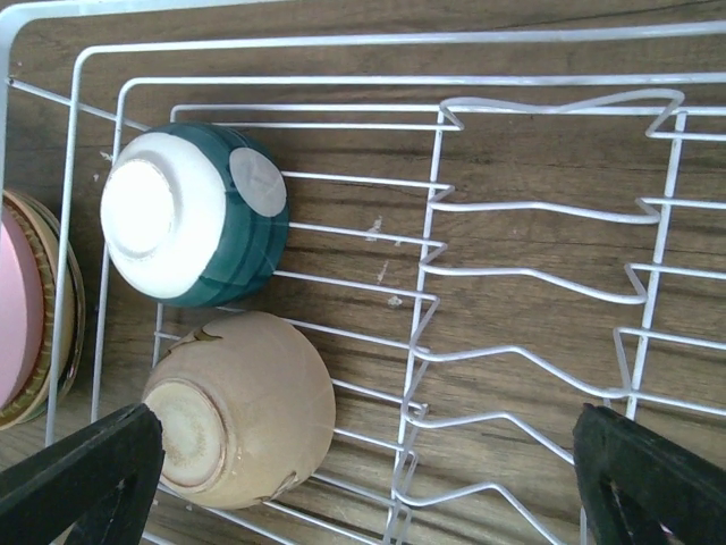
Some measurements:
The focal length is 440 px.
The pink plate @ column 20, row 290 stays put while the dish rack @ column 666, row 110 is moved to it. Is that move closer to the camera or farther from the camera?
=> farther
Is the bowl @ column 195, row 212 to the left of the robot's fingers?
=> yes
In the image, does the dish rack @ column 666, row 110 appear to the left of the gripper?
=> no
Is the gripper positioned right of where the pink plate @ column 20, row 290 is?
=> yes
